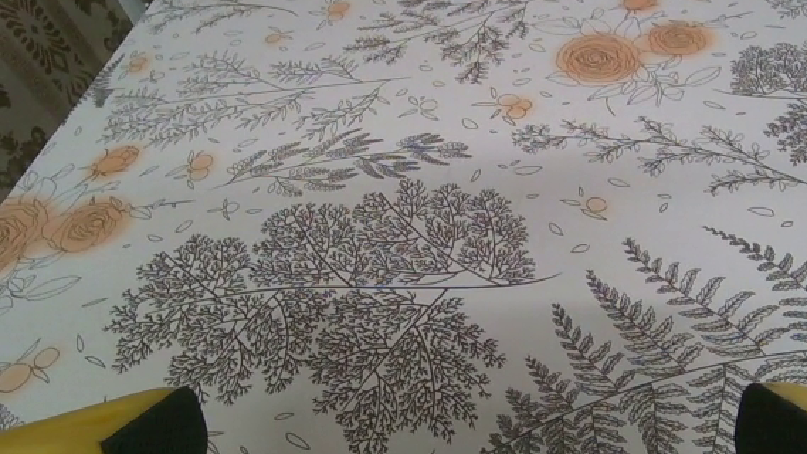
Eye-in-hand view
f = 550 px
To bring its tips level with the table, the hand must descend 7.2 centimeters.
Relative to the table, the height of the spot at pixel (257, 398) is 0.0 centimeters.
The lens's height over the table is 16.5 centimeters.
